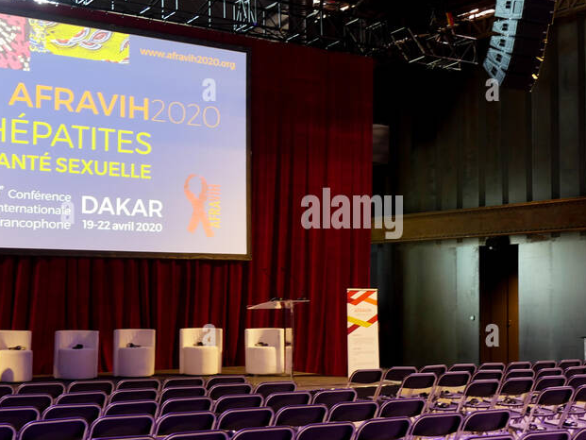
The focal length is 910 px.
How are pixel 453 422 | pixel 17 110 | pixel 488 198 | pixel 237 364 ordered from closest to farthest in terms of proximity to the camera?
pixel 453 422
pixel 17 110
pixel 237 364
pixel 488 198

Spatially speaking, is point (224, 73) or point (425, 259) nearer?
point (224, 73)

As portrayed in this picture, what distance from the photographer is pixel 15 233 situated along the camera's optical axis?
11.6 meters

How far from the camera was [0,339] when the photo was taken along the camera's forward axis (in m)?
11.7

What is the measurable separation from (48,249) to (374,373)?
4683mm

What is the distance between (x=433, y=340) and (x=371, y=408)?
1193 cm

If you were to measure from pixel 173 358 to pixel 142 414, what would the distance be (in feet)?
25.0

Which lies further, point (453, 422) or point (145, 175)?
point (145, 175)

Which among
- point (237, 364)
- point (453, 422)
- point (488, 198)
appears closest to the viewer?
point (453, 422)

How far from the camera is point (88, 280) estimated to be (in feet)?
42.6

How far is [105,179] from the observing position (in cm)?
1213

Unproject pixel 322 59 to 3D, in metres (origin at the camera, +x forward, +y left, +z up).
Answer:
(14.91, -0.49, 2.60)

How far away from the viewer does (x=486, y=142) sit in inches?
687

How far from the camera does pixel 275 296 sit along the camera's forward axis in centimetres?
1431

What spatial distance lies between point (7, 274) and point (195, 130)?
321cm

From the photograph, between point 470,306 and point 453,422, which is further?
point 470,306

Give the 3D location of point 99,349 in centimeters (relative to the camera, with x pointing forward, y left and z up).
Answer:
(1342, 282, -191)

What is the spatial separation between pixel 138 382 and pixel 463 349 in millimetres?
9698

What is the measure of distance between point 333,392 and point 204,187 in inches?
234

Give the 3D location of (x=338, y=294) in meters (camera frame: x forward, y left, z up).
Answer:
(15.03, -0.76, -1.24)

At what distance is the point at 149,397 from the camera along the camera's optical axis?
7550 mm

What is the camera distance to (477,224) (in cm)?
1735

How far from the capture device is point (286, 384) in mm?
8473
